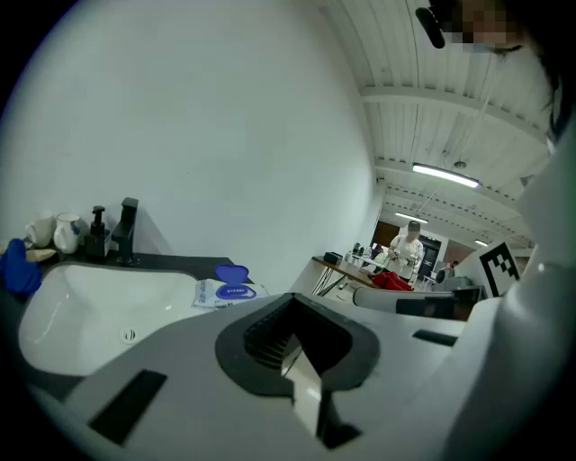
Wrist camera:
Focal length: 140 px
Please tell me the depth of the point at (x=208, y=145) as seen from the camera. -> 396 millimetres
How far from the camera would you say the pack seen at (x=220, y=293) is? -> 313 millimetres
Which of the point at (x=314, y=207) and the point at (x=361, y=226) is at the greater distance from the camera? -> The point at (x=361, y=226)
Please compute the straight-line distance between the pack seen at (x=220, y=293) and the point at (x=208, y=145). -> 484 millimetres
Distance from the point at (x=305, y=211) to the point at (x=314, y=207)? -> 130 millimetres
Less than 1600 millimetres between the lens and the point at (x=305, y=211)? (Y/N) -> Y
